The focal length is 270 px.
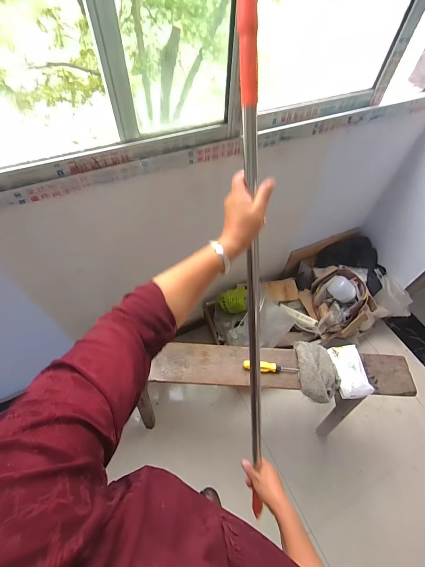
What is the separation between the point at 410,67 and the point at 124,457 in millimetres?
1798

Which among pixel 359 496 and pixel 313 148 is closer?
pixel 313 148

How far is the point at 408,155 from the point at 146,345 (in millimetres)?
1210

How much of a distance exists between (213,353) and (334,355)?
0.385 metres

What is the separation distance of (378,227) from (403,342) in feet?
2.101

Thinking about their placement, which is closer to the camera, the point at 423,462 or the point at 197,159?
the point at 197,159

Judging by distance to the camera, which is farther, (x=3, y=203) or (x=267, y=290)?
(x=267, y=290)

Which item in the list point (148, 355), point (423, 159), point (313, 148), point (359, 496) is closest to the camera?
point (148, 355)

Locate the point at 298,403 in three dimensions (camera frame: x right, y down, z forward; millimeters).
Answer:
(388, 545, 1239)

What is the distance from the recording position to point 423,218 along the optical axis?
41.16 inches

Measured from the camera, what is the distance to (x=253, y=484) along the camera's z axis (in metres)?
0.585

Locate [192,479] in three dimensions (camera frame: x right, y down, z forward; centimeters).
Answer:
(-8.5, 85.0, 118.8)

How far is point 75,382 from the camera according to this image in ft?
0.809

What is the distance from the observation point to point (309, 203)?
109.1 cm

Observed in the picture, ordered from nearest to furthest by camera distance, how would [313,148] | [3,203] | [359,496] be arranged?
[3,203] → [313,148] → [359,496]

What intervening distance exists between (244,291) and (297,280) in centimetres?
29.5

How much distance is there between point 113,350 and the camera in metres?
0.285

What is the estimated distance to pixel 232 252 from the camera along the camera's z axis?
0.409m

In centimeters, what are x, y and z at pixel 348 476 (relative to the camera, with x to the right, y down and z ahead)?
(56.3, 80.1, 113.6)

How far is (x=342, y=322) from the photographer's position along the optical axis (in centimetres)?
115.3

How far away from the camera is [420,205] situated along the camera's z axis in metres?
1.050

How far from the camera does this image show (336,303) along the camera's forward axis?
117.0 cm

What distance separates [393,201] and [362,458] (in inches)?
43.19
